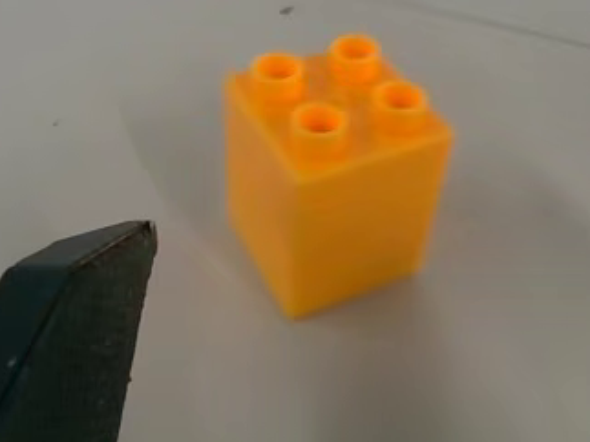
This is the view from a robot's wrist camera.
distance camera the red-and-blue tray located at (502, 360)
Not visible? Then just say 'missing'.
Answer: missing
What's the distance to the point at (543, 433) from the camera position?
Answer: 0.123 metres
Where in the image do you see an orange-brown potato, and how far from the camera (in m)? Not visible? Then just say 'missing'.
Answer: missing
Locate the orange cube and estimate the distance from the camera (m). Not visible? Then just say 'missing'.
Answer: (337, 174), 0.125 metres
If I'm looking through this camera, how far away is the point at (302, 223)?
Answer: 0.130 metres
